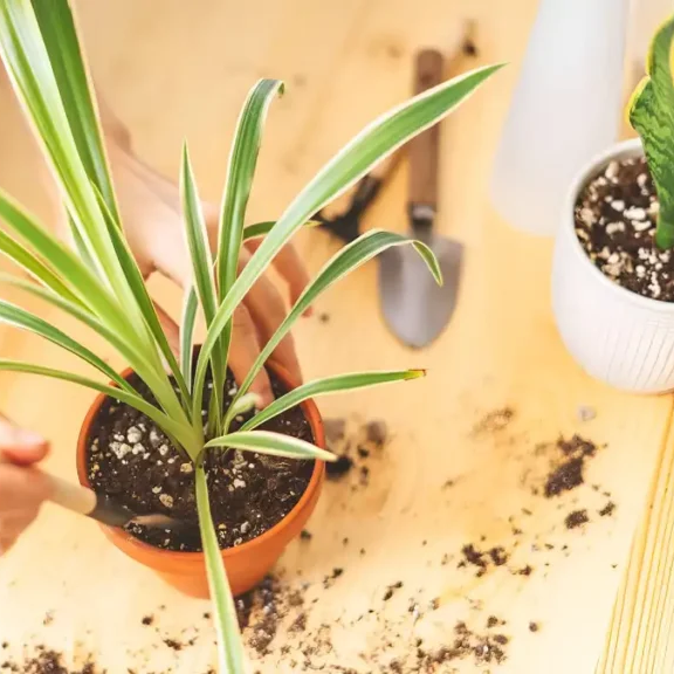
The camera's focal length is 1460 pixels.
What is the depth value of the white ceramic planter located at (638,320)? A rough figure will do. Reply in plain English.
It's roughly 0.78 m from the lens.
Who's closer to the camera, the spot at pixel (455,40) or the spot at pixel (667,365)? Reply in plain English.
The spot at pixel (667,365), it seems.
How far does the white ceramic planter located at (638,320) sit from the terracotta pot located at (236,557)? A rough figure will do. Reply in plain English.
~0.25 m
What distance is the terracotta pot located at (236,557) from the camera at? A rough figure will do. Reply in plain English.
That's 0.74 m.
Estimate the real-world distance between the spot at pixel (428,492) and the spot at pixel (579,272). A rough figure will do. Reply in plain English.
Looks like 0.15 m.
Camera-to-spot at pixel (428,492) range? A rough figure will do. Reply in plain English.
Roughly 0.83 m.
What's the 3D distance the spot at pixel (667,365) to the spot at pixel (455,40)? A rough figure will do. Reply in plain English.
About 0.32 m apart.
Find the depth of the spot at pixel (579,272). A rough figure will do. Reply in plain English.
Estimated at 0.80 m.
